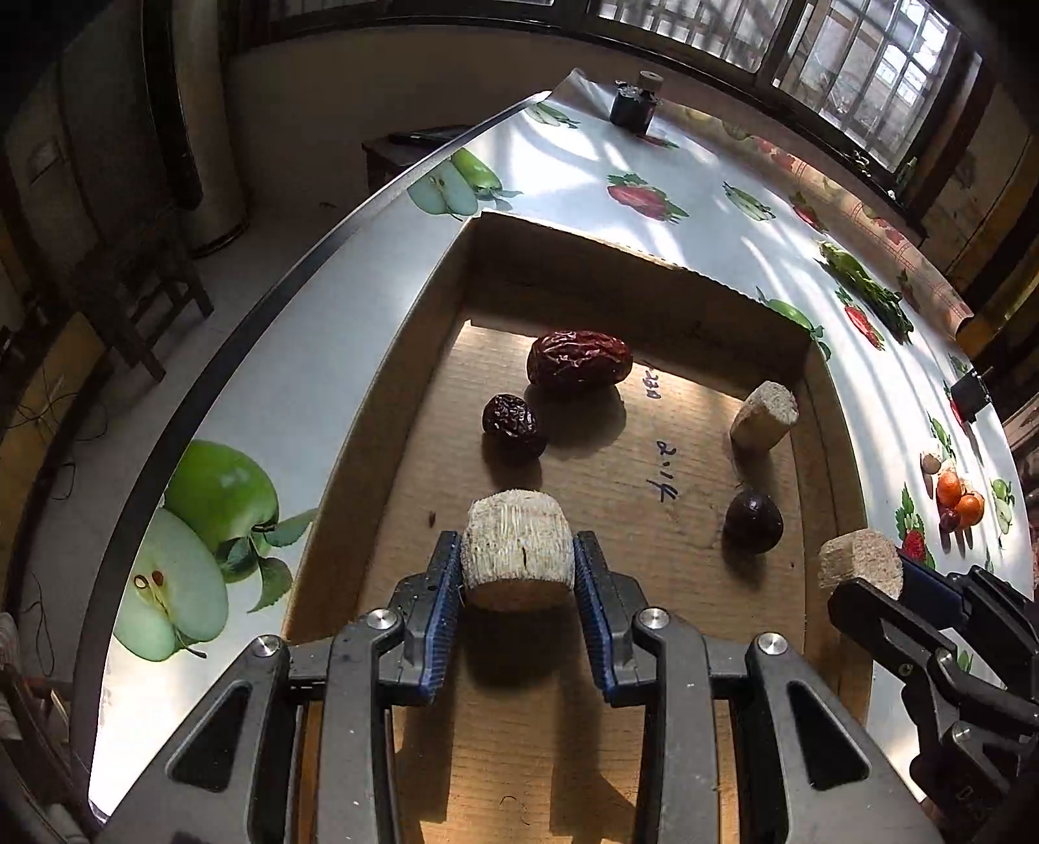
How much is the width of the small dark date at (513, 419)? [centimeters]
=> 1.8 centimeters
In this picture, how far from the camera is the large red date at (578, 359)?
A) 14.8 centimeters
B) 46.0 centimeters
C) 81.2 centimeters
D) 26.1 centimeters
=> A) 14.8 centimeters
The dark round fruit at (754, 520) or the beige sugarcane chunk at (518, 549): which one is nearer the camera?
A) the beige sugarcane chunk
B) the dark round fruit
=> A) the beige sugarcane chunk
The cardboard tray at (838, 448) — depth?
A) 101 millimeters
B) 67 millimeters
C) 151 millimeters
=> C) 151 millimeters
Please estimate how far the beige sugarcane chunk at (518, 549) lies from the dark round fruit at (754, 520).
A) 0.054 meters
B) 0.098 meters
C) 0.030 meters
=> B) 0.098 meters
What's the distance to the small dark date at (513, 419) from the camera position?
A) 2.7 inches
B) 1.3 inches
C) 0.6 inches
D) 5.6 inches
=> D) 5.6 inches
